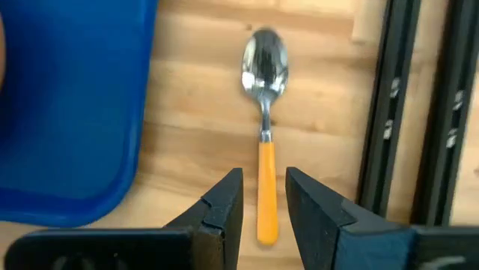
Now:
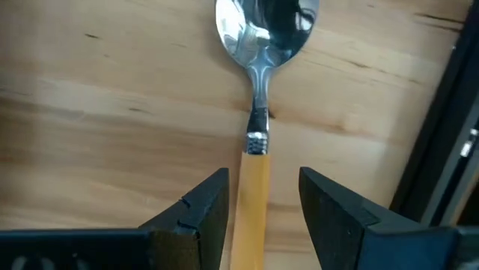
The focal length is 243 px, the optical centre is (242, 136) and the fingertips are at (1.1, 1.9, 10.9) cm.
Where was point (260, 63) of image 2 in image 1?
[264, 97]
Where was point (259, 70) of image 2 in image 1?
[264, 100]
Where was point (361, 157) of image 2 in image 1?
[329, 145]
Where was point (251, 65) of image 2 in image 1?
[260, 98]
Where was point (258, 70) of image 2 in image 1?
[263, 100]
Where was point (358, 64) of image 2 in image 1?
[319, 93]
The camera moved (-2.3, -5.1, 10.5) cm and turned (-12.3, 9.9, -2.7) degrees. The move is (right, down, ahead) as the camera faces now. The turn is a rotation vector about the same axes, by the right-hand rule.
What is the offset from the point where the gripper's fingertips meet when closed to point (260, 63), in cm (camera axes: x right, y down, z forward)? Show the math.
Same point in image 1: (264, 97)
Lens distortion: small
Without the rotation = (264, 97) rotated by (12.3, -9.9, 2.7) degrees = (225, 41)
Shift in x = 225 - 260 = -35 px
Pixels from centre = 225 - 242 = -17 px
Depth = (focal length * move right - pixels from centre * move ahead) / shift = (243 * (-2.3) - (-17) * 10.5) / (-35) = (-558.9 - (-178.5)) / (-35) = -380.4 / (-35) = 10.9 cm
Right of the camera = (x - centre x) * depth / focal length = (260 - 242) * 10.9 / 243 = 0.8 cm
Down from the camera = (y - centre y) * depth / focal length = (63 - 136) * 10.9 / 243 = -3.3 cm
From the fingertips = (right, down, depth) - fingertips = (0.8, -3.3, 10.9) - (1.1, 1.9, 10.9) = (-0.3, -5.2, 0.0) cm
Would closing now pinch that exact spot? no
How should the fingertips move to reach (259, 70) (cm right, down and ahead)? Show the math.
Same point in image 1: (264, 100)
Lens distortion: small
Without the rotation = (264, 100) rotated by (12.3, -9.9, 2.7) degrees = (225, 44)
Shift in x = 225 - 259 = -34 px
Pixels from centre = 225 - 242 = -17 px
Depth = (focal length * move right - pixels from centre * move ahead) / shift = (243 * (-2.3) - (-17) * 10.5) / (-34) = (-558.9 - (-178.5)) / (-34) = -380.4 / (-34) = 11.2 cm
Right of the camera = (x - centre x) * depth / focal length = (259 - 242) * 11.2 / 243 = 0.8 cm
Down from the camera = (y - centre y) * depth / focal length = (70 - 136) * 11.2 / 243 = -3.0 cm
From the fingertips = (right, down, depth) - fingertips = (0.8, -3.0, 11.2) - (1.1, 1.9, 10.9) = (-0.3, -4.9, 0.3) cm
Would closing now pinch that exact spot? no
